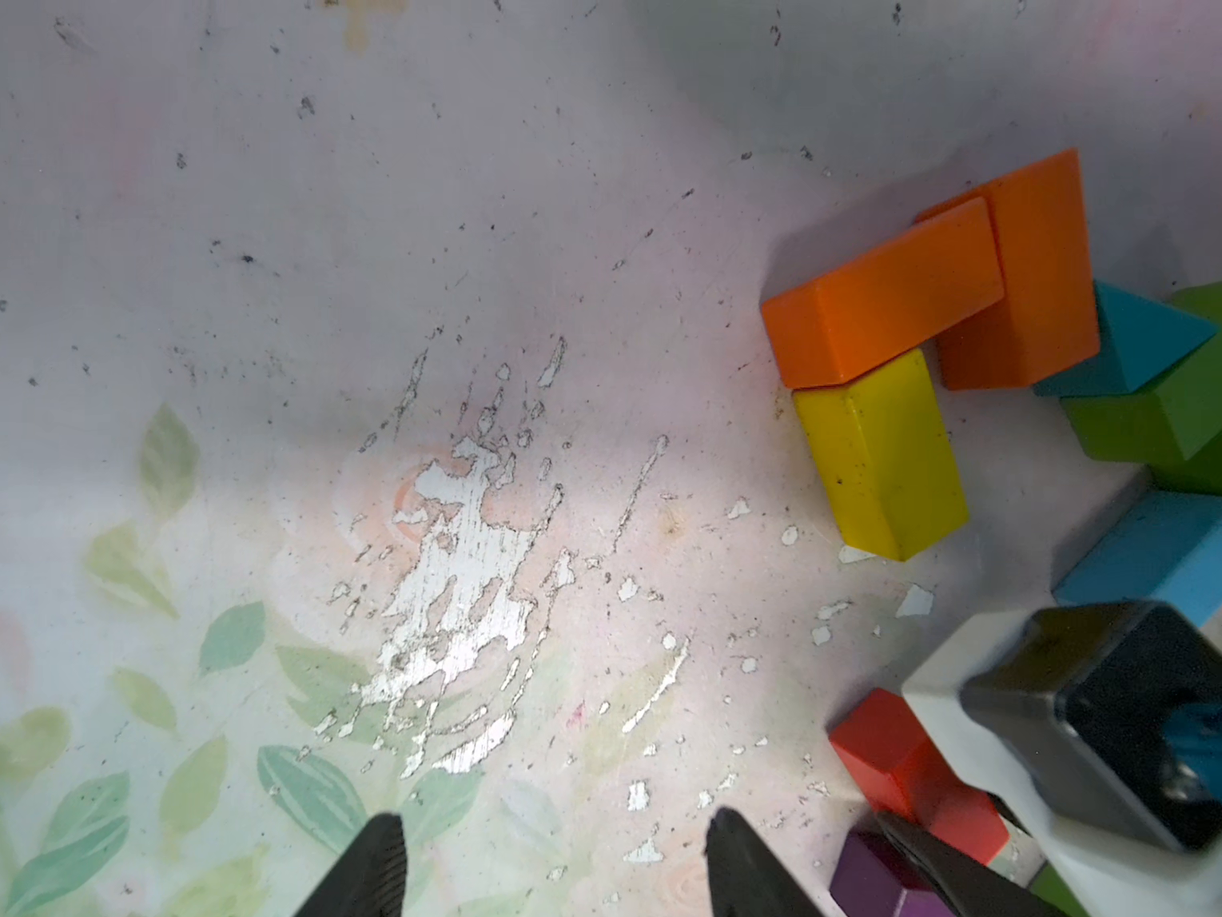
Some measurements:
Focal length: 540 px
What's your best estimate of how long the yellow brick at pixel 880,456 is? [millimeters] 58 millimeters.
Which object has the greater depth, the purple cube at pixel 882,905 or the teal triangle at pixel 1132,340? The purple cube.
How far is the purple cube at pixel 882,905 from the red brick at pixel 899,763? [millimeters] 59 millimeters.
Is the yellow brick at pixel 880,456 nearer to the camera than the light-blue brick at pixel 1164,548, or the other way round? The yellow brick.
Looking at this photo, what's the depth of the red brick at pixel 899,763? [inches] 7.5 inches.
